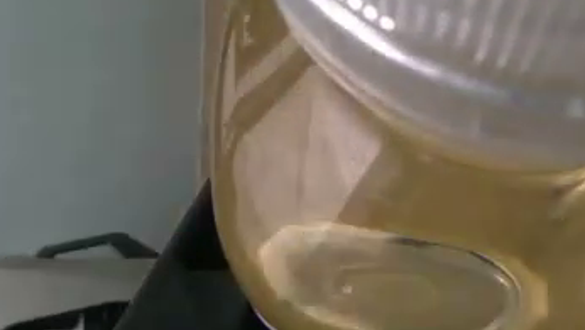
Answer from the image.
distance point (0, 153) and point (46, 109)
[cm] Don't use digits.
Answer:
Fourteen centimetres.
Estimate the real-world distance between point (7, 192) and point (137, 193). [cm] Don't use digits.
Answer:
Twenty-seven centimetres.
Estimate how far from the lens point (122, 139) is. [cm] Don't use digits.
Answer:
One hundred thirty-seven centimetres.
